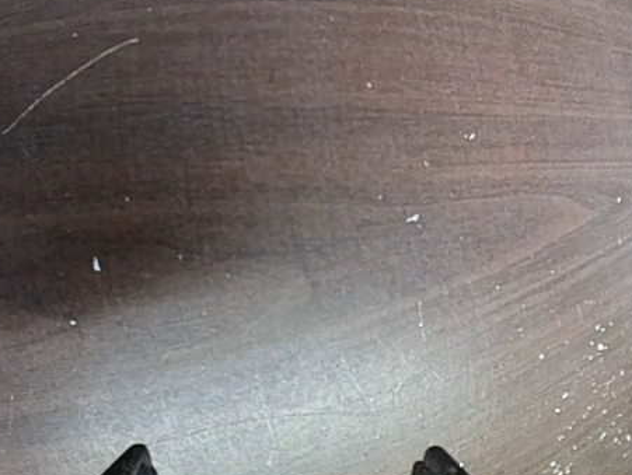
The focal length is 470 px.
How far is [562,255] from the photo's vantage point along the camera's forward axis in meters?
0.230

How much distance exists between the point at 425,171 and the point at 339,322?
7.0 centimetres

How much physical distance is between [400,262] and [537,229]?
0.278 ft

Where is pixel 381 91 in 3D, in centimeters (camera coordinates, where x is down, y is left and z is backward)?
(-5.7, -2.6, -17.9)

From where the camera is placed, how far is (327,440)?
0.599ft

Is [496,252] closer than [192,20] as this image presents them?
No

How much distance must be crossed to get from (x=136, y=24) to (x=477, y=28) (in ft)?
0.489

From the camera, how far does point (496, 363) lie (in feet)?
0.711

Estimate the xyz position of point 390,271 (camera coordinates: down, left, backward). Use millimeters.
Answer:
(13, -30, -187)

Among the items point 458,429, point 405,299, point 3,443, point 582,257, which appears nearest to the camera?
point 3,443

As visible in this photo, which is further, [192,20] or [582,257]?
[582,257]

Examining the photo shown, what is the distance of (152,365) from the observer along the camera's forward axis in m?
0.153

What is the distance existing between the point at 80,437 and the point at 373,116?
0.163 m

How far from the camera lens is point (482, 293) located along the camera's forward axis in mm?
208

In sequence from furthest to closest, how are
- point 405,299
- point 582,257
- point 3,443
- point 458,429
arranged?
1. point 582,257
2. point 458,429
3. point 405,299
4. point 3,443

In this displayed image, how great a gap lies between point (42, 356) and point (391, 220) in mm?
139

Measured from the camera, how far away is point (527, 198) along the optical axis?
215 millimetres

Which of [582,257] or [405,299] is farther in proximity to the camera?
[582,257]

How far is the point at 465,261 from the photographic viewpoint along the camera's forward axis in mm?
202

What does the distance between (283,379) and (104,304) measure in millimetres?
72

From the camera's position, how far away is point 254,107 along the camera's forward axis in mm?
160

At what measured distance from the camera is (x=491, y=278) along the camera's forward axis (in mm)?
209

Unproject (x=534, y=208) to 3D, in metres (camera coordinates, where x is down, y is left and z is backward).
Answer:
(-0.014, -0.109, -0.218)
